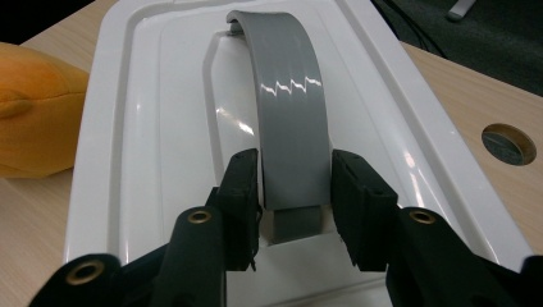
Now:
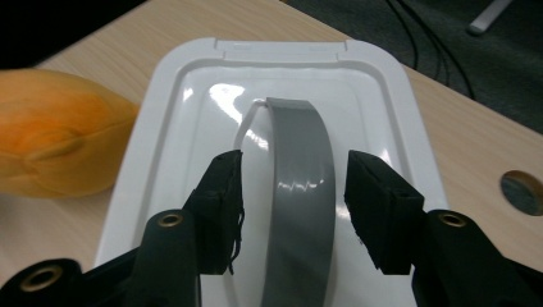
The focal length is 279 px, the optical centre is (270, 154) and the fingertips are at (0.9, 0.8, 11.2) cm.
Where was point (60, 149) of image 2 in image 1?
[5, 110]
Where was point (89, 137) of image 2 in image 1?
[39, 101]
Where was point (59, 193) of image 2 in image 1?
[13, 168]
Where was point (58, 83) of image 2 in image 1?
[4, 50]
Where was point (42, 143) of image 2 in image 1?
out of view
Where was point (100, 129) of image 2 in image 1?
[53, 96]
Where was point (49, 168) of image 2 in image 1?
out of view
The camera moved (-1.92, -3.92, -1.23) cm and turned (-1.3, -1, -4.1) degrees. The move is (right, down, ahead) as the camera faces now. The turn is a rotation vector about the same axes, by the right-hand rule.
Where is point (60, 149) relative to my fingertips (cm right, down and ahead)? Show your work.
In image 1: (5, 110)
Lens distortion: small
Corrected for the turn = (5, 110) rotated by (1.3, 1, 4.1) degrees = (17, 86)
Disparity in y = 86 - 149 = -63 px
Pixels from centre = 86 - 154 = -68 px
Depth = (focal length * move down - pixels from centre * move ahead) / disparity = (279 * (-3.92) - (-68) * (-1.23)) / (-63) = (-1093.68 - 83.64) / (-63) = -1177.32 / (-63) = 18.7 cm
Right of the camera = (x - centre x) * depth / focal length = (60 - 270) * 18.7 / 279 = -14.1 cm
Down from the camera = (y - centre y) * depth / focal length = (149 - 154) * 18.7 / 279 = -0.3 cm
Offset = (right, down, depth) - fingertips = (-14.1, -0.3, 18.7) - (0.9, 0.8, 11.2) = (-15.0, -1.1, 7.5) cm
Would the fingertips close on that exact spot? no
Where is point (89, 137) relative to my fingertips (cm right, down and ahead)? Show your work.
In image 1: (39, 101)
Lens distortion: small
Corrected for the turn = (39, 101) rotated by (1.3, 1, 4.1) degrees = (50, 79)
Disparity in y = 79 - 137 = -58 px
Pixels from centre = 79 - 154 = -75 px
Depth = (focal length * move down - pixels from centre * move ahead) / disparity = (279 * (-3.92) - (-75) * (-1.23)) / (-58) = (-1093.68 - 92.25) / (-58) = -1185.93 / (-58) = 20.4 cm
Right of the camera = (x - centre x) * depth / focal length = (89 - 270) * 20.4 / 279 = -13.2 cm
Down from the camera = (y - centre y) * depth / focal length = (137 - 154) * 20.4 / 279 = -1.2 cm
Offset = (right, down, depth) - fingertips = (-13.2, -1.2, 20.4) - (0.9, 0.8, 11.2) = (-14.1, -2.0, 9.2) cm
Would the fingertips close on that exact spot? no
